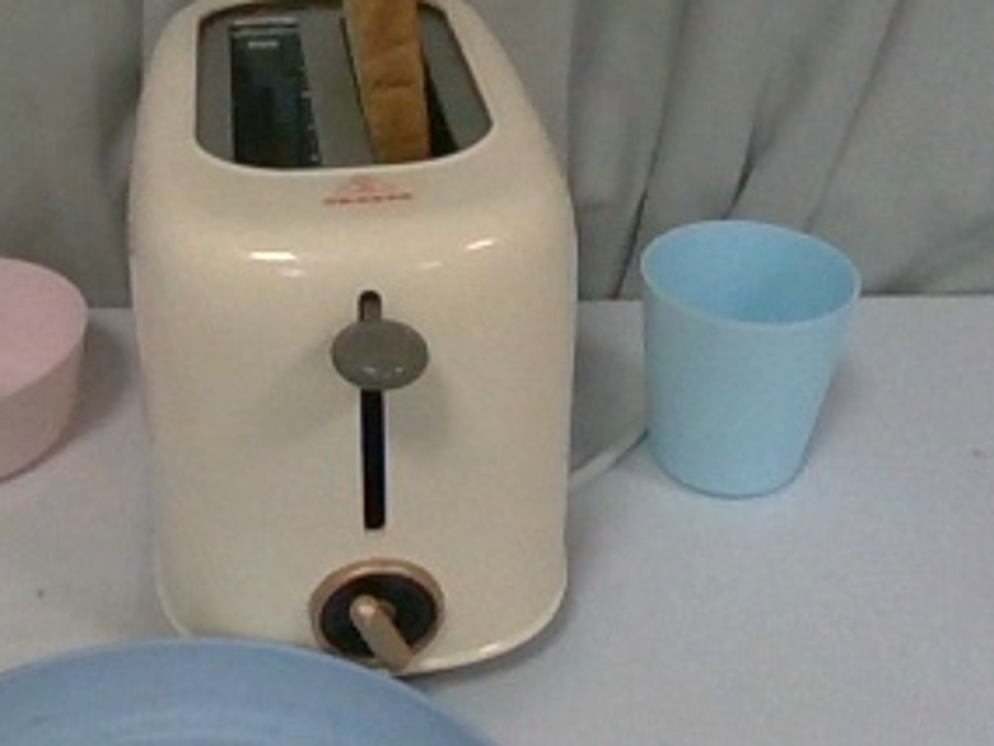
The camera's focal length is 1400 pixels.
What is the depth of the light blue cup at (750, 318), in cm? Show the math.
Real span ≈ 10.3 cm
Edge pixels: (750, 222), (750, 495)
Span in pixels = 495 - 222 = 273 px
Distance from the camera = focal length × real span / span in pixels = 1400 × 10.3 / 273 = 52.8 cm
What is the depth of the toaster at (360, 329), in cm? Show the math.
Real span ≈ 12.0 cm
Edge pixels: (138, 329), (572, 329)
Span in pixels = 572 - 138 = 434 px
Distance from the camera = focal length × real span / span in pixels = 1400 × 12.0 / 434 = 38.7 cm
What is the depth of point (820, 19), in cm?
53.9
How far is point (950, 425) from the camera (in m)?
0.554
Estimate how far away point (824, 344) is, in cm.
47.6
